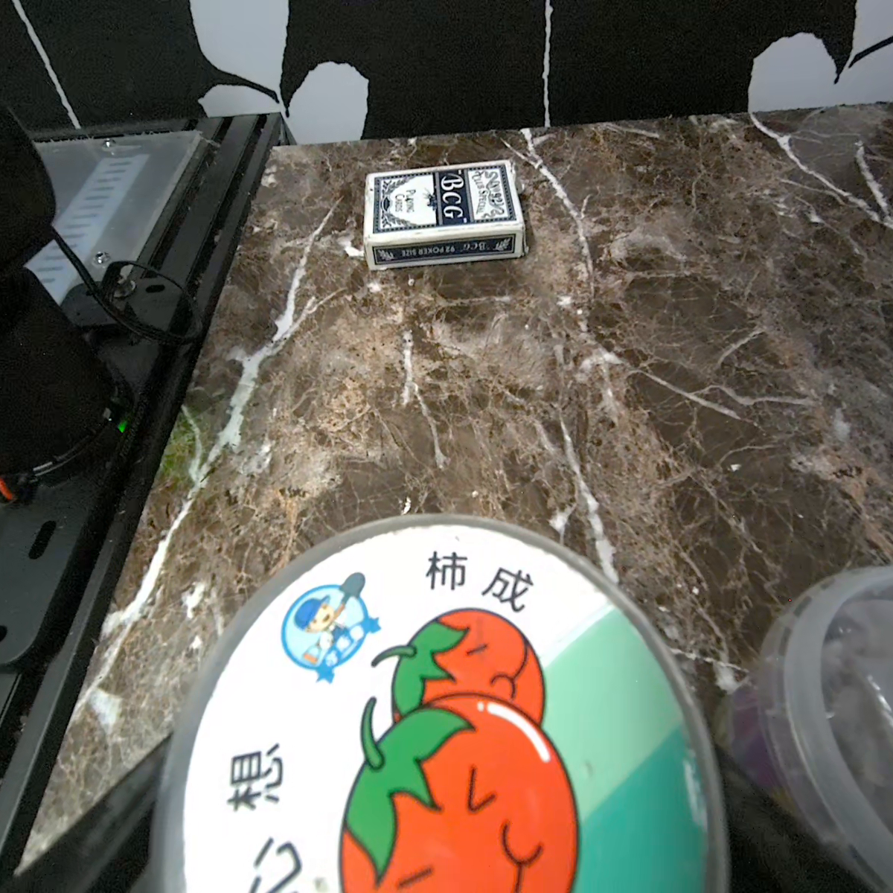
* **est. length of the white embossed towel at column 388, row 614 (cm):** white embossed towel not found
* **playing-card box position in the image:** column 443, row 213
